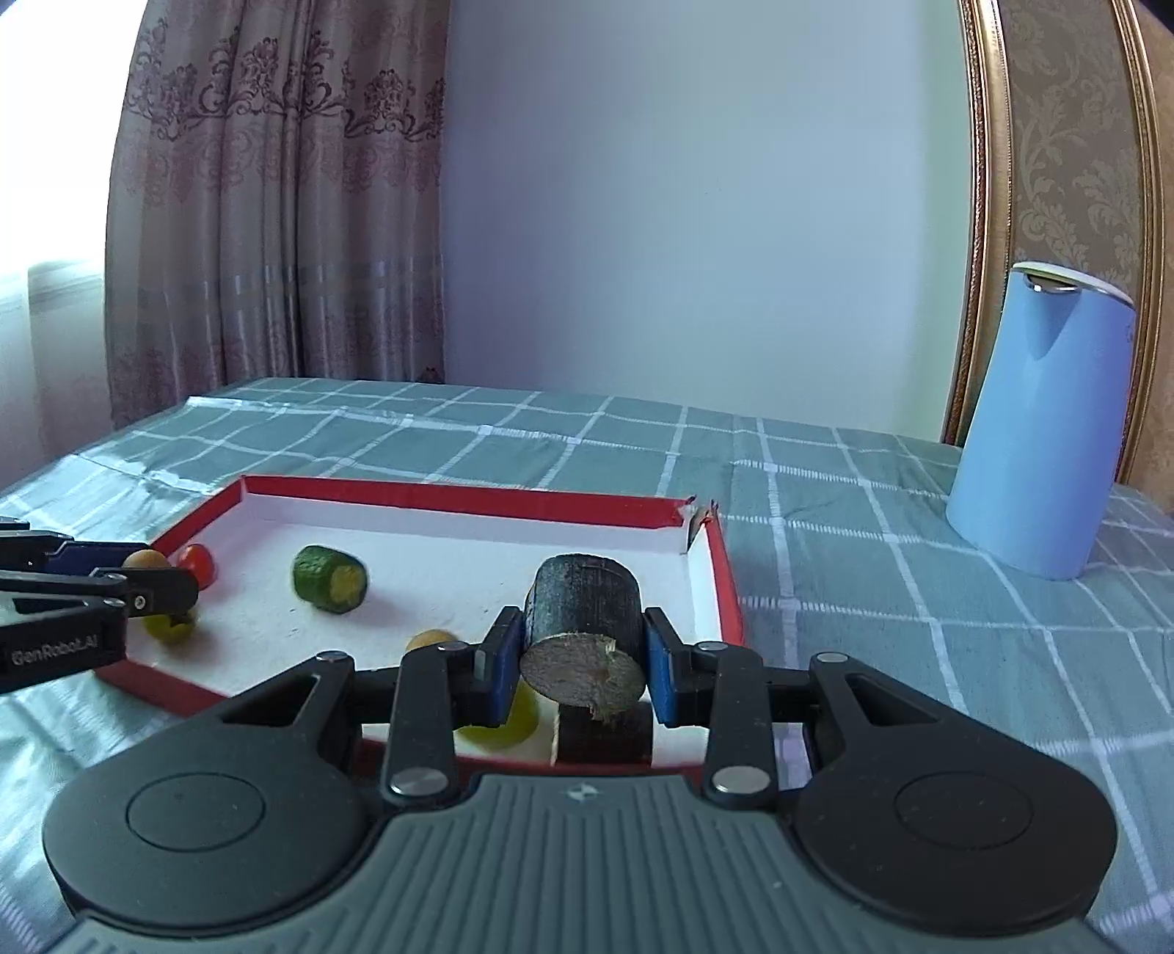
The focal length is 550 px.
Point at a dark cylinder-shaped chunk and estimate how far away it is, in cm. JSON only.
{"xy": [585, 614], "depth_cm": 12.7}
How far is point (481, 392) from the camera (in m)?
0.691
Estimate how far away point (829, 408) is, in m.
1.017
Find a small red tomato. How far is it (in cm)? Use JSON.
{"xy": [193, 558], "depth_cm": 26.6}
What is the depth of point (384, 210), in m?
1.168
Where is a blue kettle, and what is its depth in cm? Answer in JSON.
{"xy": [1033, 485], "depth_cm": 31.3}
